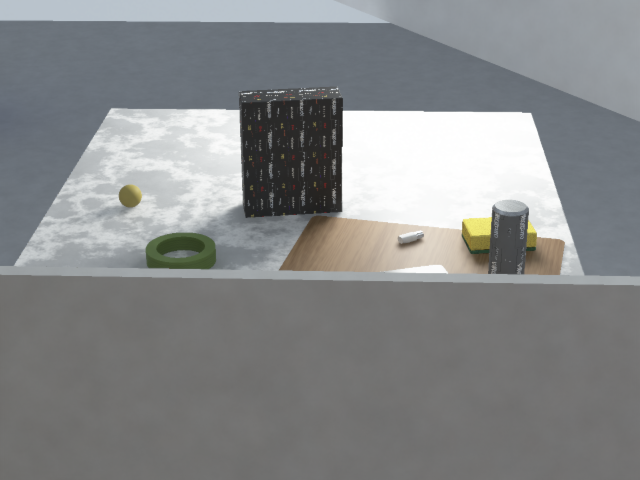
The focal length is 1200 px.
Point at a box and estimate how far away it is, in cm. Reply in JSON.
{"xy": [291, 151], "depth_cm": 198.8}
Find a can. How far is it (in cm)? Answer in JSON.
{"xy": [508, 237], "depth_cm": 172.6}
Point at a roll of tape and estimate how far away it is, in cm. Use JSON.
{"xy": [178, 244], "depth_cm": 191.2}
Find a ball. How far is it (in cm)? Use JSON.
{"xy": [130, 196], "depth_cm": 204.6}
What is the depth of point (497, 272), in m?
1.76
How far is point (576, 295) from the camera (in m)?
1.23
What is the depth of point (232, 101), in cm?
518.5
